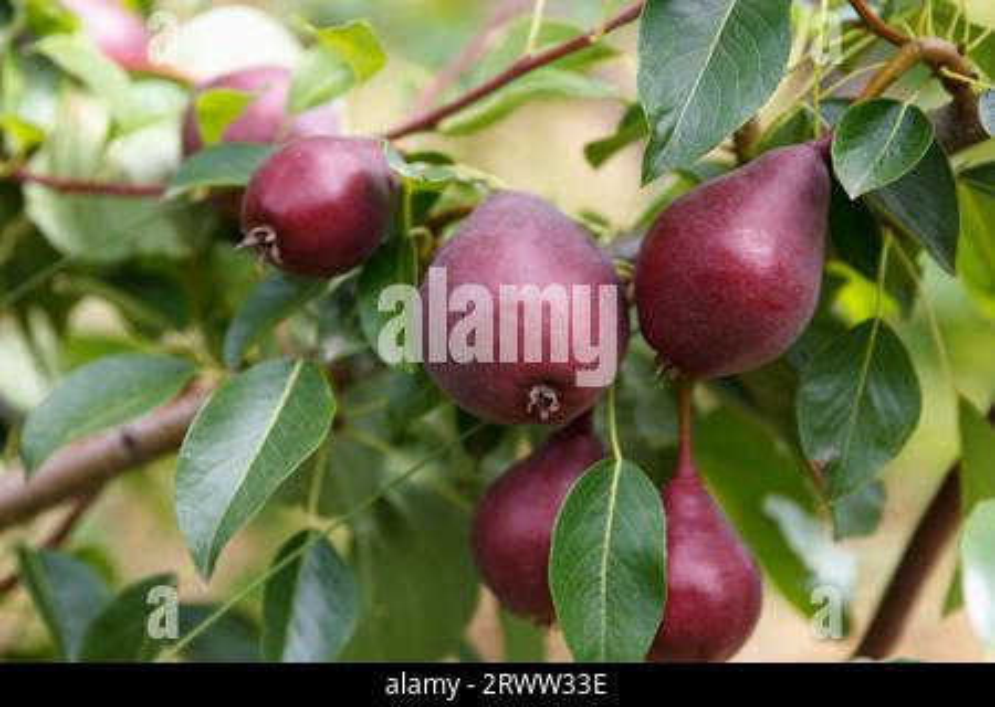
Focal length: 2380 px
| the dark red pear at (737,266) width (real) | 0.055 meters |
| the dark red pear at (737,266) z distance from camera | 0.718 meters |
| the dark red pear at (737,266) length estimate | 0.081 meters |
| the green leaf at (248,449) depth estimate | 0.748 meters |
